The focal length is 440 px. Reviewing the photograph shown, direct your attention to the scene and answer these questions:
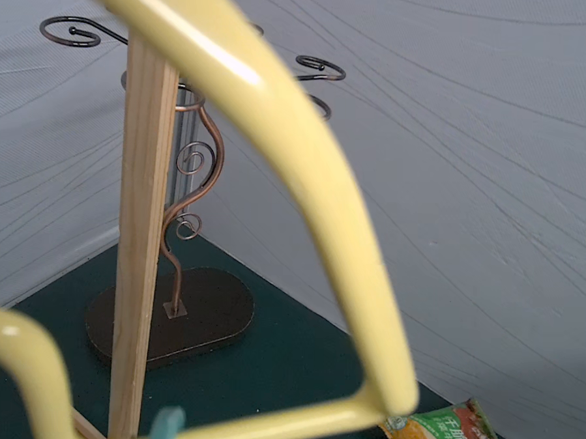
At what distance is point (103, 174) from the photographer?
0.564 meters

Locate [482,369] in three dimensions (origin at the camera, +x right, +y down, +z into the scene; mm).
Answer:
(232, 178, 594)

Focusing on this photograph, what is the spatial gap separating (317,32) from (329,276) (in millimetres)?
493

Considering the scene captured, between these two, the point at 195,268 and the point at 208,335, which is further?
the point at 195,268

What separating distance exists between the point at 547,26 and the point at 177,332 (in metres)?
0.464

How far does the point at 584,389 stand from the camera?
0.543 metres

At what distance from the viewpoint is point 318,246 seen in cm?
7.3

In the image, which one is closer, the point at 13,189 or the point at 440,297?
the point at 13,189

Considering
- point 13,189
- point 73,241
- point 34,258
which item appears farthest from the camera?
point 73,241

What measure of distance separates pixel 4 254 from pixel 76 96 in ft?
0.649

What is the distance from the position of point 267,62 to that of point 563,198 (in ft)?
1.619

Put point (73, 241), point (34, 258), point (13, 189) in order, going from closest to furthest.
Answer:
point (13, 189) → point (34, 258) → point (73, 241)

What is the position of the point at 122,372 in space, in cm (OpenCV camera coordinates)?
(-12.3, 10.3, 29.8)

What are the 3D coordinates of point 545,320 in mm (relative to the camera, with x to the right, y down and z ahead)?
(272, 105, 532)

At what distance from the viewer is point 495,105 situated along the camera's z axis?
46.9cm

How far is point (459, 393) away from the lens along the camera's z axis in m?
0.623

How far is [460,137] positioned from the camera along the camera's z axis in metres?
0.495

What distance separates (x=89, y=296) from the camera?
20.85 inches

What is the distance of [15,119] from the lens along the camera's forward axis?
16.40 inches

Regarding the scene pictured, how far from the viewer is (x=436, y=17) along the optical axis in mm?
461

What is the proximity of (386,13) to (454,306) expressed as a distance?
0.333 m
